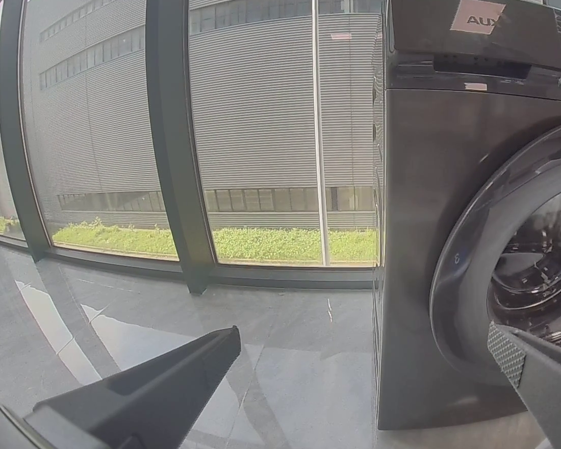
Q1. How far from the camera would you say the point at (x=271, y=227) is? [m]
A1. about 1.114 meters

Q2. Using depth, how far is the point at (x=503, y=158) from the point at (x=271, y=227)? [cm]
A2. about 93.8 centimeters

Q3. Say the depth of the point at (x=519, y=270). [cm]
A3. about 28.8 centimeters

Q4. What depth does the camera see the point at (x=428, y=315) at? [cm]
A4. about 33.8 centimeters

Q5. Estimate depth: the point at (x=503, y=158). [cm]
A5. about 22.6 centimeters

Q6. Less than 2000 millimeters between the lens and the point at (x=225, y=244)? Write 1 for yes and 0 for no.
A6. 1

